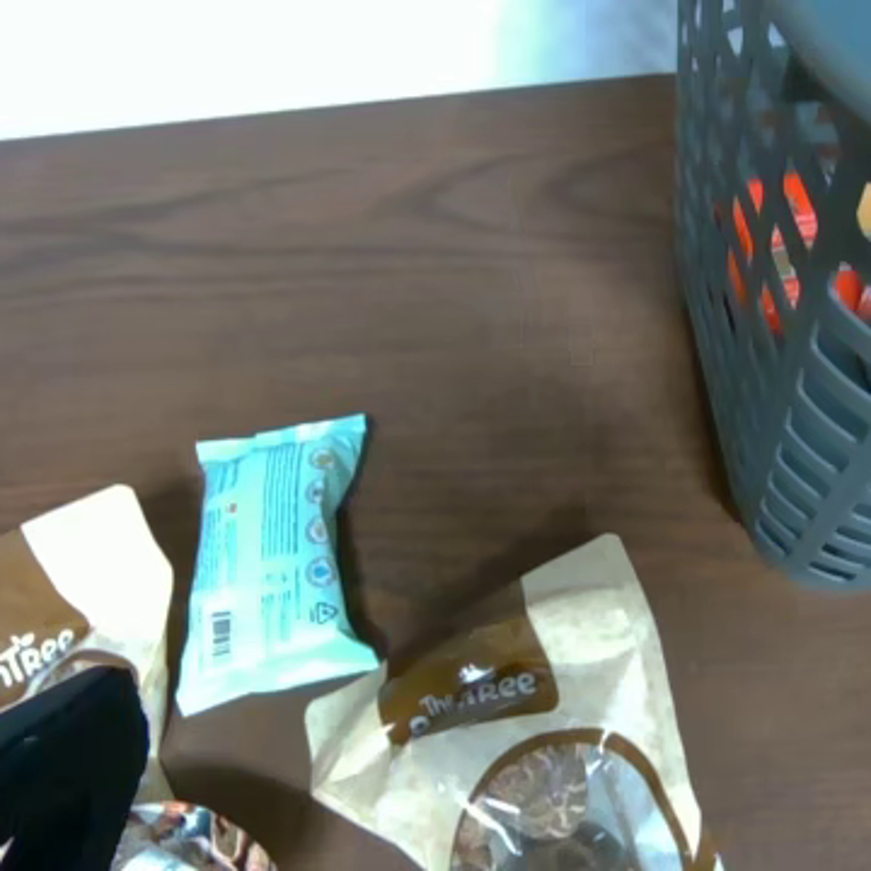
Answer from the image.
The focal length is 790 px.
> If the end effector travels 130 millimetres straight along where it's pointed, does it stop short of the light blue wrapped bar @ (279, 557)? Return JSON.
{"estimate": true}
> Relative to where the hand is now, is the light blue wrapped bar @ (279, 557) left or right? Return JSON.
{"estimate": "left"}
